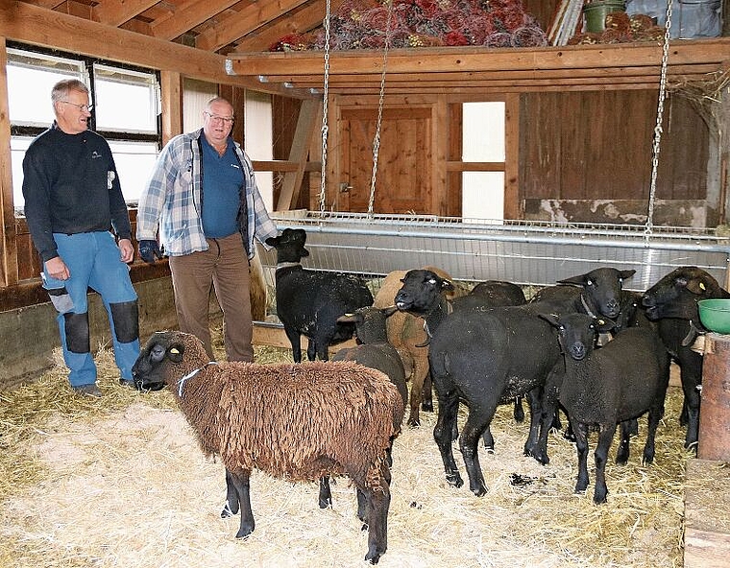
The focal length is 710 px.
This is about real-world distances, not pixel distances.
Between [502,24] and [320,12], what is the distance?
3.11 m

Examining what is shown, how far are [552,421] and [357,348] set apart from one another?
5.93 ft

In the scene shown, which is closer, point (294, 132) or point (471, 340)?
point (471, 340)

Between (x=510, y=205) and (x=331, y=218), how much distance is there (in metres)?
4.89

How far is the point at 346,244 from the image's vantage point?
7066mm

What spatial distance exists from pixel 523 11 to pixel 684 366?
19.3ft

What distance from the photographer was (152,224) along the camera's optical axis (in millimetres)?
5711

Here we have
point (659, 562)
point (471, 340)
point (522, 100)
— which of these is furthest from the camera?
point (522, 100)

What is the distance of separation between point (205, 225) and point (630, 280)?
3.66 meters

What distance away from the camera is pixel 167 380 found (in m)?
3.93

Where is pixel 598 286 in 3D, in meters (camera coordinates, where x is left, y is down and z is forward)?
(-1.65, 0.02, 5.03)

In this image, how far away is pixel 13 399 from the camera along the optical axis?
609 centimetres

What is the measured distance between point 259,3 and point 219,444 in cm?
680

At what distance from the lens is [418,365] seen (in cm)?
568

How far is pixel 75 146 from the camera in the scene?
5.84 meters

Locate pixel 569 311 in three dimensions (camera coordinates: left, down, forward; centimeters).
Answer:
(-146, 20, 508)

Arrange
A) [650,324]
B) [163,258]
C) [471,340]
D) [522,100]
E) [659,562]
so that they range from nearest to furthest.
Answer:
[659,562] → [471,340] → [650,324] → [163,258] → [522,100]

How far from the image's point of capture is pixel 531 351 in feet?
14.9

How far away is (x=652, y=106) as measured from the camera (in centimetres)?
1092

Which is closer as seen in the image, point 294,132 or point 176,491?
point 176,491

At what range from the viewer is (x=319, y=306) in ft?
20.5

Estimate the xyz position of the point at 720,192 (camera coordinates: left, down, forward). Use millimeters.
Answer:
(-4034, -1040, 8078)

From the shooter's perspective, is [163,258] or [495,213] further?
[495,213]
